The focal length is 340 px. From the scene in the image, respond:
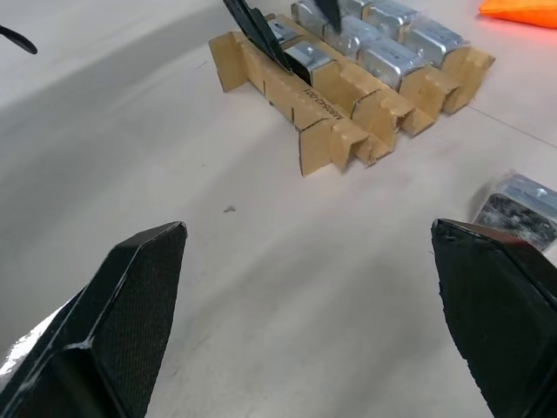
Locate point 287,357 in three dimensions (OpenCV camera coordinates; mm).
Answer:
(8, 85, 195)

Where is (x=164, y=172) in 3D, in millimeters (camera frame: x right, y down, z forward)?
(-91, -29, 286)

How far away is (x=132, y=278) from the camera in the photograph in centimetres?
6.7

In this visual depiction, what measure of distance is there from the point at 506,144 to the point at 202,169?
24.2 cm

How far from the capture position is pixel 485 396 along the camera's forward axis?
0.235 feet

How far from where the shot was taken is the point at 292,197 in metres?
0.259

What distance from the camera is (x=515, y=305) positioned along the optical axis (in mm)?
64

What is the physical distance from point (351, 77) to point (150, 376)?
25.9cm

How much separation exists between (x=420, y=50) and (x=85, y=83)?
0.341m

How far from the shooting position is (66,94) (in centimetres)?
36.6

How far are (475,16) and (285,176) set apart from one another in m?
0.292

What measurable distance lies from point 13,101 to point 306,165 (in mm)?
337

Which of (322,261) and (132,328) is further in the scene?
(322,261)

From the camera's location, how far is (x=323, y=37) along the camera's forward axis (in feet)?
1.002

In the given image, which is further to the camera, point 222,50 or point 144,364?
point 222,50

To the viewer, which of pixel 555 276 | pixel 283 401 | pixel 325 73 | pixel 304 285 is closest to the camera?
pixel 555 276

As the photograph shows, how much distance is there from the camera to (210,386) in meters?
0.193

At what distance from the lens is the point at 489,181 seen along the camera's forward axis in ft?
0.812

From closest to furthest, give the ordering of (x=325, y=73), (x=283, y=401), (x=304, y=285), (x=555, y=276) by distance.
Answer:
(x=555, y=276), (x=283, y=401), (x=304, y=285), (x=325, y=73)

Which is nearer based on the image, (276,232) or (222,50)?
(276,232)

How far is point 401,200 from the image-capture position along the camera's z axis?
24.6cm

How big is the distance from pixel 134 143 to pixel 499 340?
0.309 m

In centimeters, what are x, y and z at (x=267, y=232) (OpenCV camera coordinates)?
(-0.5, 1.7, 24.4)
